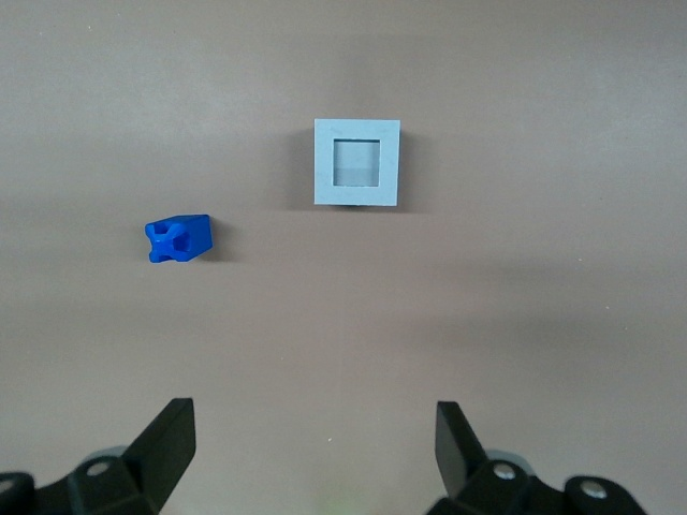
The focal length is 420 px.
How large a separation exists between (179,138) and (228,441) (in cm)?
43.7

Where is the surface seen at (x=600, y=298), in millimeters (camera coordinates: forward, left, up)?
(553, -340, -55)

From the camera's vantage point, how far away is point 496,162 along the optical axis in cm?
51.8

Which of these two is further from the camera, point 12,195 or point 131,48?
point 12,195

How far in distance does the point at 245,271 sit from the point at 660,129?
1.821 feet

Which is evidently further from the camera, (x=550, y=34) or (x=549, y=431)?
(x=549, y=431)

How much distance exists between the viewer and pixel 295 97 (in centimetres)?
50.6

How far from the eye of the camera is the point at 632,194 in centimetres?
52.2

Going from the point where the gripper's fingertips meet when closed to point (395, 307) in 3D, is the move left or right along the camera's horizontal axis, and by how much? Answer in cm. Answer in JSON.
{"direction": "right", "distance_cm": 7.4}

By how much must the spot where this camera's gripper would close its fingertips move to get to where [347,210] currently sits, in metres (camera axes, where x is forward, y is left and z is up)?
(0.380, -0.008, 0.114)

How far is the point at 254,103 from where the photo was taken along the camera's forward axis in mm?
509

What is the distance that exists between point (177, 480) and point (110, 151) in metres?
0.517

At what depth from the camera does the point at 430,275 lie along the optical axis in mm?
551

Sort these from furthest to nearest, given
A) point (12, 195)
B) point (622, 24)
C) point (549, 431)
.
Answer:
point (549, 431), point (12, 195), point (622, 24)

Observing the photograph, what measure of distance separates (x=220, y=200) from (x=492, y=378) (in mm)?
445

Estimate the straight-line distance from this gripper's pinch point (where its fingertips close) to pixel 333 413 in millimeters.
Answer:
478

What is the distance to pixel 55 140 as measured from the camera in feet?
1.719

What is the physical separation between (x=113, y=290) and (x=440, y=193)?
0.461 metres

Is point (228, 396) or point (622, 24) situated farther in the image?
point (228, 396)

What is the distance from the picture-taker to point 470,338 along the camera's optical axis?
57.0cm

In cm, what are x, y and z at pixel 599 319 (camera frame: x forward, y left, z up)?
(55.9, -34.2, -8.3)

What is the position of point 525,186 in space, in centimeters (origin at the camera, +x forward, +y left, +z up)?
(52.3, -22.5, 9.2)

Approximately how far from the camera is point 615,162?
514 mm

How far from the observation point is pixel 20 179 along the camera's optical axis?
1.758 feet

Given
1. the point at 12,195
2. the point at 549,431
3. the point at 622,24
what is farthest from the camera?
the point at 549,431

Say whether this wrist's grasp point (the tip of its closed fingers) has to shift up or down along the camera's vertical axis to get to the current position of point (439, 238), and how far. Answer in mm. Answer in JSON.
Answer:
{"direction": "up", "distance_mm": 79}

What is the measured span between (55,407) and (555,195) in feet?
2.514
